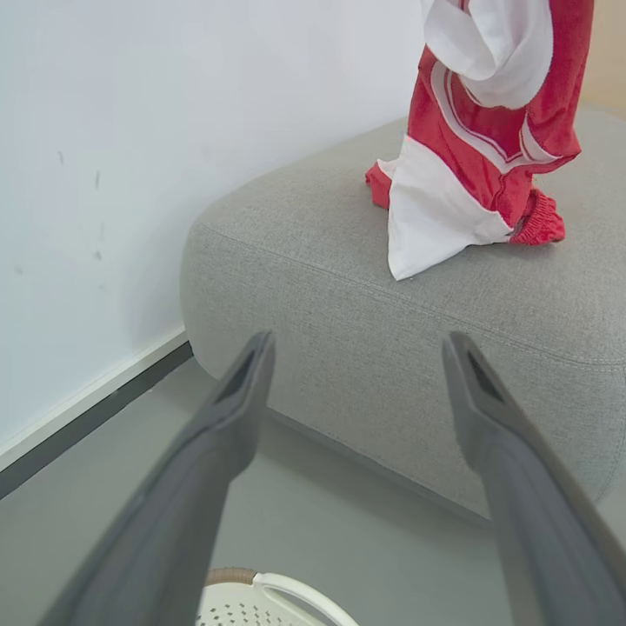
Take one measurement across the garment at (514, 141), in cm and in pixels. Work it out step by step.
Real size ≈ 15.0 cm
Edges: (407, 131), (579, 148)
Size in pixels = √((579 - 407)² + (148 - 131)²) = 173 px
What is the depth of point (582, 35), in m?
0.291
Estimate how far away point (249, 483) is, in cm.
57.6
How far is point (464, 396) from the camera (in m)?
0.095
